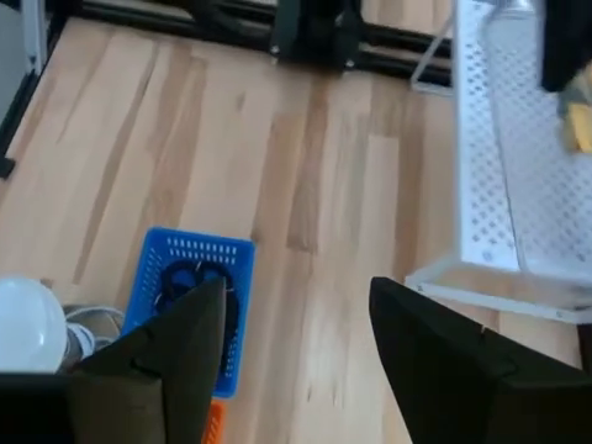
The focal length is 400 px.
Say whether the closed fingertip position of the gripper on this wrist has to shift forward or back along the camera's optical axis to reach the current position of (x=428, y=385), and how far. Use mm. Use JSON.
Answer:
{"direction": "back", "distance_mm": 32}

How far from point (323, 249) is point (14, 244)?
0.361 meters

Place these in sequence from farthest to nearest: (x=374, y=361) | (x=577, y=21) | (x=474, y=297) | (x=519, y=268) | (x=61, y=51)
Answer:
(x=61, y=51)
(x=474, y=297)
(x=374, y=361)
(x=519, y=268)
(x=577, y=21)

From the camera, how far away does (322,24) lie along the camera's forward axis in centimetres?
54.3

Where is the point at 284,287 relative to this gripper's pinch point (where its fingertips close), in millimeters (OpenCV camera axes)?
(-15, 57, 356)

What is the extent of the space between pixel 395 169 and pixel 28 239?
0.462 meters

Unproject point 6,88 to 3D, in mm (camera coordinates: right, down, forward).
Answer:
(-404, -188, 525)

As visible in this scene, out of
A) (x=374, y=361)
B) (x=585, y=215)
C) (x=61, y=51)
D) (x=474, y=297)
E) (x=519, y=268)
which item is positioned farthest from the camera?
(x=61, y=51)

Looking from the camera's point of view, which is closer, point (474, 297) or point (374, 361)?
point (374, 361)

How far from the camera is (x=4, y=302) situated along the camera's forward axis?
0.258 meters

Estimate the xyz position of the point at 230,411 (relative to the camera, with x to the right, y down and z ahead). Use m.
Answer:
(-0.069, 0.197, 0.409)

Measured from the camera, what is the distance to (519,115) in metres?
0.429

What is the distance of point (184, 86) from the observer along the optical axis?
0.545m

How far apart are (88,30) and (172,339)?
2.091ft

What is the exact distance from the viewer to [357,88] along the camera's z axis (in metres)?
0.588

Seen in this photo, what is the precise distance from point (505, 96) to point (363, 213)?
0.644 feet

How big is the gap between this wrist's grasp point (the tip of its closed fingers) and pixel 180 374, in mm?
50

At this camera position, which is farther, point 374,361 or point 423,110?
point 423,110

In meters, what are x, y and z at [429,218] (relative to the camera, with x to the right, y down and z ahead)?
(0.169, -0.004, 0.527)

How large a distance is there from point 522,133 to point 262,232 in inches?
11.56

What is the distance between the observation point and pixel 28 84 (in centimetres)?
50.8

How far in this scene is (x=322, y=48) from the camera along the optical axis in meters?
0.566

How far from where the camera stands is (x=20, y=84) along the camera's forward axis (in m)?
0.513

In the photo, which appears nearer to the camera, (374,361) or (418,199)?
(374,361)

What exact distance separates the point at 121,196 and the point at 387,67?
41.5cm

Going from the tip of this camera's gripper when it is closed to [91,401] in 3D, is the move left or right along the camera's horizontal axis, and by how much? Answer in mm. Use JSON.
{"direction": "left", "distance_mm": 21}

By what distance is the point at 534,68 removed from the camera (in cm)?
45.7
